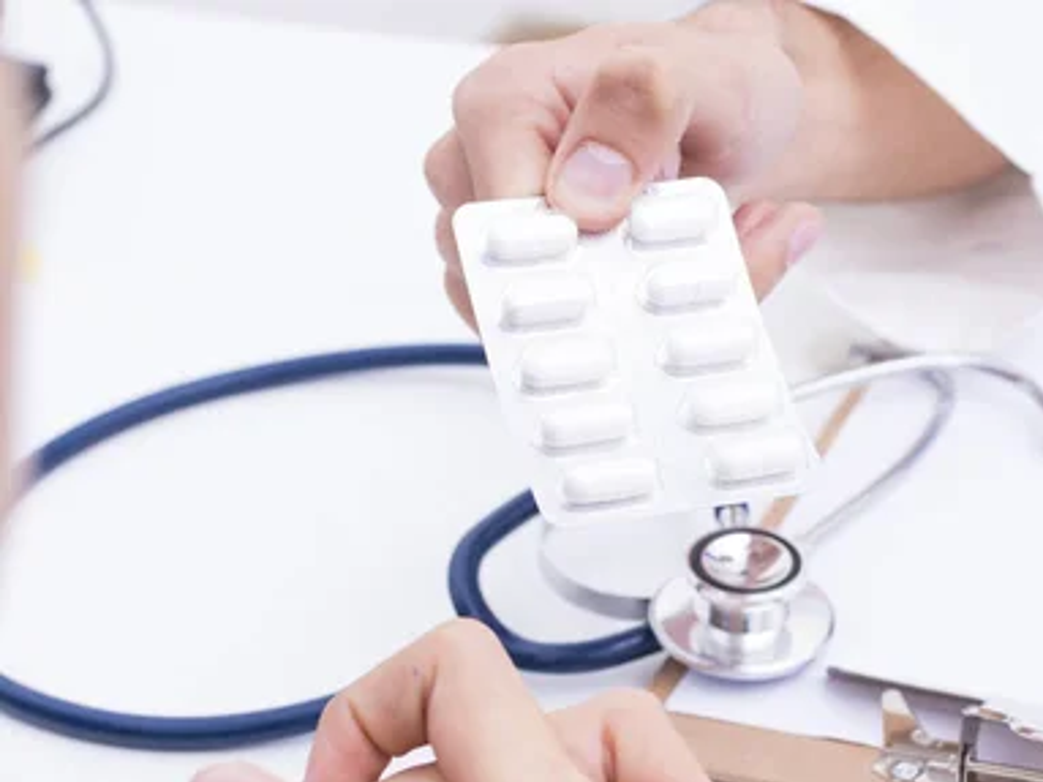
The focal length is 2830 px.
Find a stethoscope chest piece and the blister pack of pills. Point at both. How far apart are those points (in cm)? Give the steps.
Stethoscope chest piece: at (742, 608), depth ≈ 70.6 cm
Blister pack of pills: at (633, 358), depth ≈ 67.7 cm
Difference across the image ≈ 6.6 cm
Depth difference = 70.6 - 67.7 = 2.9 cm
Distance = √(difference across the image² + depth difference²) = √(6.6² + 2.9²) = 7.2 cm
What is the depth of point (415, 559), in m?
0.758
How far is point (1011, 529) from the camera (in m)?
0.766
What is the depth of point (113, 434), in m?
0.801
